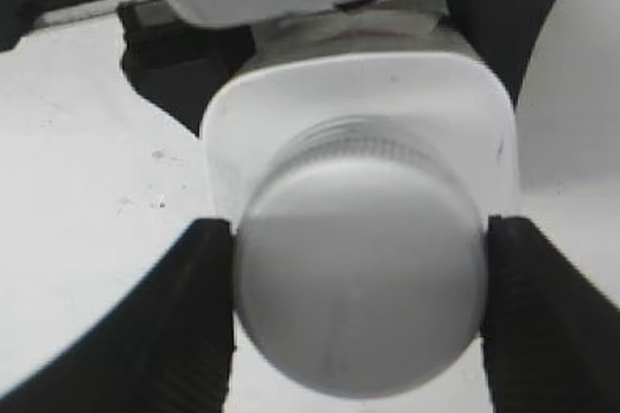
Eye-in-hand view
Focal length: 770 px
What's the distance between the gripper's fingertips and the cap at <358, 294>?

0.5 inches.

